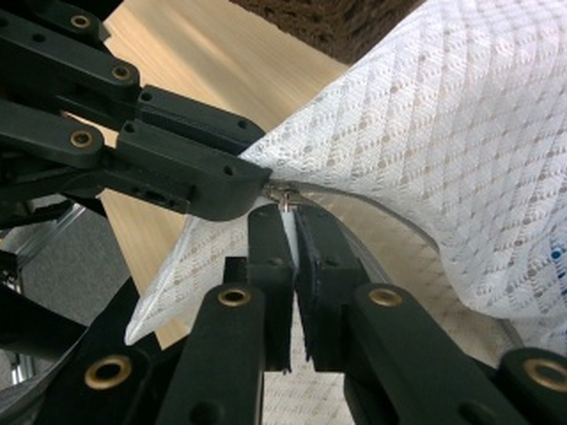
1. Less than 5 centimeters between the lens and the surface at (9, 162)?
No.
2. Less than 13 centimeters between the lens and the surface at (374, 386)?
Yes.
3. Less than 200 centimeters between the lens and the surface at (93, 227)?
Yes.
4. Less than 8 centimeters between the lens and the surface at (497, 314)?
No.
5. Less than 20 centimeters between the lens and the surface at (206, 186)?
Yes.
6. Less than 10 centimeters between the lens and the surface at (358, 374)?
Yes.
